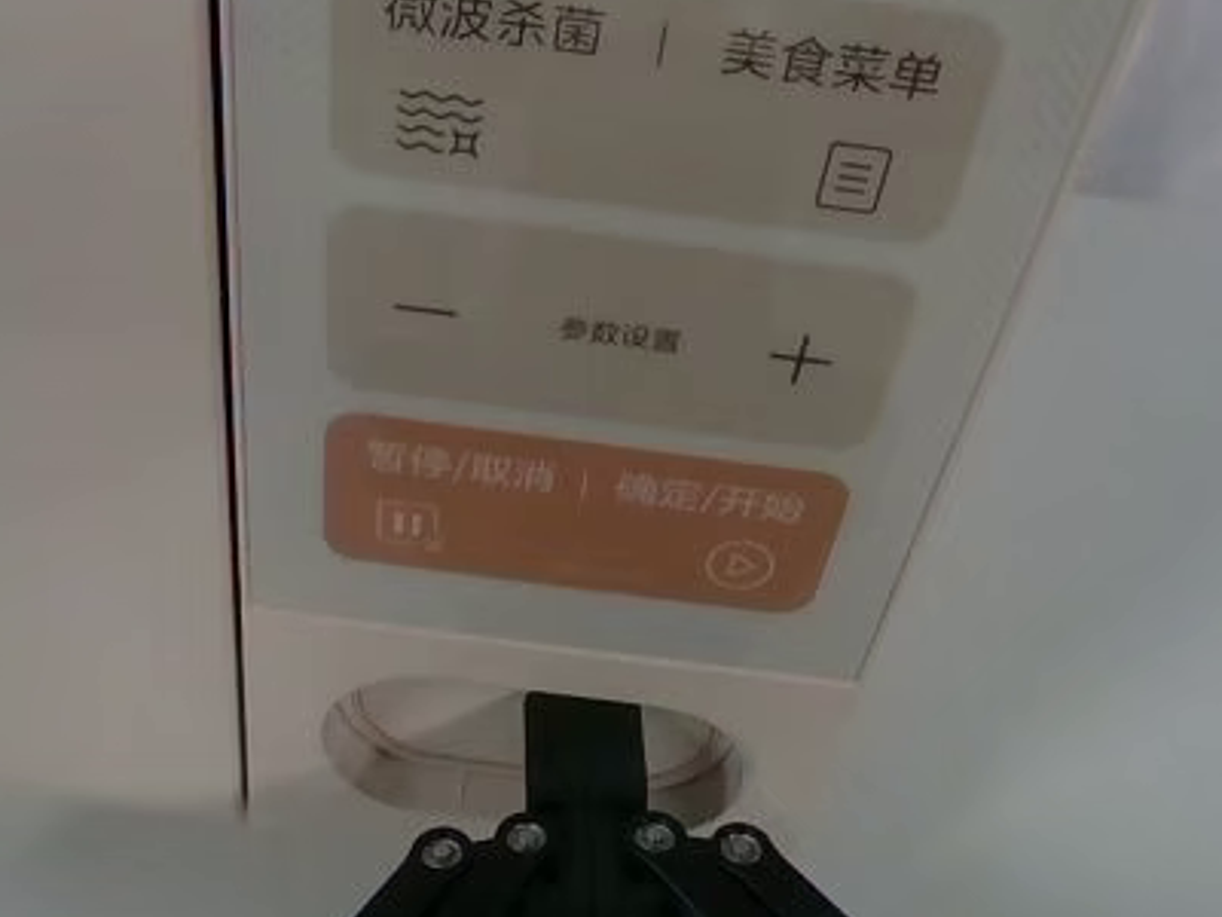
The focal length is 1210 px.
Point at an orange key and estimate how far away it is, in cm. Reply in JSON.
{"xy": [585, 518], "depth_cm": 13.7}
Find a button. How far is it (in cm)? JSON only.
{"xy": [462, 732], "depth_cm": 16.5}
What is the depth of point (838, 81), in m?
0.105
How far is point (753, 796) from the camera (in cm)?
17.2
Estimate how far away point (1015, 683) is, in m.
0.239
